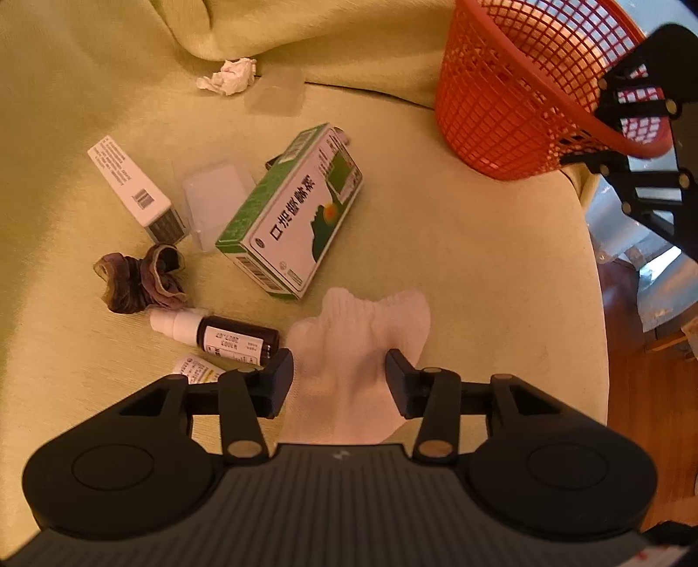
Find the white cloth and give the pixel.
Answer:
(361,322)

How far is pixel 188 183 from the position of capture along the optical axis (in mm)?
243

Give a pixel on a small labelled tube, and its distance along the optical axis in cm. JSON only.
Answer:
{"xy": [196, 369], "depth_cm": 16.2}

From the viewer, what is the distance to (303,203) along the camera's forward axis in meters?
0.196

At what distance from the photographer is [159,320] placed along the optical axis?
175 millimetres

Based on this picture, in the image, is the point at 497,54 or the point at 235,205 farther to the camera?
the point at 235,205

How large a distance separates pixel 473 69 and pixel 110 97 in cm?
33.7

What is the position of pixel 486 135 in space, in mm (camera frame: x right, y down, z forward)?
(112, -119, 223)

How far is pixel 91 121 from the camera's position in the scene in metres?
0.216

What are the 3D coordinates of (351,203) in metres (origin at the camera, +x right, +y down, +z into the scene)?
(0.004, -0.059, 0.235)

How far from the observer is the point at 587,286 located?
254mm

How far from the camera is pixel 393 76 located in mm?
309

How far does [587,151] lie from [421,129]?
0.620ft

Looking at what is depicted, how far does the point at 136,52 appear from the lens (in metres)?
0.226

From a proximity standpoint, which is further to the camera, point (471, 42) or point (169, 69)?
point (169, 69)

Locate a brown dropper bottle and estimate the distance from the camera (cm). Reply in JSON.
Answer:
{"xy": [217, 333], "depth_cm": 17.5}

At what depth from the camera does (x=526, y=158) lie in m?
0.216

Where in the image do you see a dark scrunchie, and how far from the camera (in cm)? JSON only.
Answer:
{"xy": [139, 279], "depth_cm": 17.4}

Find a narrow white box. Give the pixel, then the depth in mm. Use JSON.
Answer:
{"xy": [132, 192], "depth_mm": 186}

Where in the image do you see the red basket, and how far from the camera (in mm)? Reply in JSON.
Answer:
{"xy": [493, 100], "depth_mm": 176}

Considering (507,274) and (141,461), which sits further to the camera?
(507,274)

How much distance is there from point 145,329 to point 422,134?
0.308 metres

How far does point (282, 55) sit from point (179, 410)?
1.236 ft
